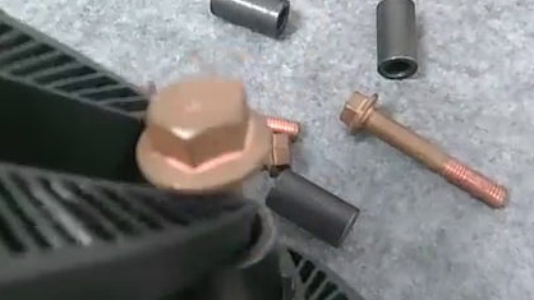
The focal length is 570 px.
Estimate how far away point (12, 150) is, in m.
0.094
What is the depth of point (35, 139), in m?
0.094
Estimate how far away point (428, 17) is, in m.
0.277
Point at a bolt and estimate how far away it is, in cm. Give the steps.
Location: (360, 114)
Edge pixels: (347, 104), (508, 190)
Apparent span = sqrt((508 - 347)**2 + (190 - 104)**2) = 183 px
True span ~ 7.4 cm
Depth = focal length * true span / apparent span = 570 * 7.4 / 183 = 23.0 cm
